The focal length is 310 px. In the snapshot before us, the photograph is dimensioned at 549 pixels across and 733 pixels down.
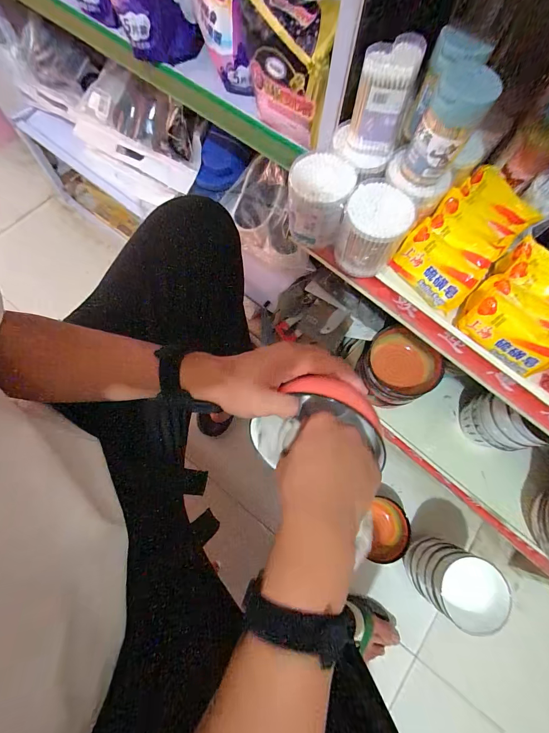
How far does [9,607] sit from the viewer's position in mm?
215

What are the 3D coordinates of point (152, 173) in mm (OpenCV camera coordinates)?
(-270, -424, 697)

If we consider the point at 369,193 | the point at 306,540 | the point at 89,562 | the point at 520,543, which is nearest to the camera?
the point at 306,540

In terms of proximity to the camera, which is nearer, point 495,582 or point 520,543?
point 495,582

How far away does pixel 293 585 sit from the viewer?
202mm

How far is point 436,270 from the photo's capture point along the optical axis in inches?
14.73

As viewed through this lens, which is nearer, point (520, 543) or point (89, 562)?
point (89, 562)

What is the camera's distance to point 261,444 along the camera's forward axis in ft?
1.17

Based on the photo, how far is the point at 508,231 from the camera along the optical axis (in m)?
0.39

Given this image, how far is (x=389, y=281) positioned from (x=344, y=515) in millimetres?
289

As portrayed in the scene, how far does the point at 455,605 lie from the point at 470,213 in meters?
0.68

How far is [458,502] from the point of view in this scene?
31.65 inches

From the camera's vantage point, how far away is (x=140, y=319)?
46.4cm

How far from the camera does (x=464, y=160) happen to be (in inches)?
14.66

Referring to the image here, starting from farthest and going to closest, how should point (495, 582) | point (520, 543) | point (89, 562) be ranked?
point (520, 543) > point (495, 582) > point (89, 562)

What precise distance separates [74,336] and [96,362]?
36 millimetres

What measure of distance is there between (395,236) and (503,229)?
16.8 centimetres

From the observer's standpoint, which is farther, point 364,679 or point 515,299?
point 364,679

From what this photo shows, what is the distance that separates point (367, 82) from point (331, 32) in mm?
94

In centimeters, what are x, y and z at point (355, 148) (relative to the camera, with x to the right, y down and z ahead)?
(9.0, -24.4, 36.1)

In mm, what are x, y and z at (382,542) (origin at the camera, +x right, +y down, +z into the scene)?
(241, 395, 703)

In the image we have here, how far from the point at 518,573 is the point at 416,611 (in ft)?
0.89

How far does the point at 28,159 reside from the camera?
1146mm
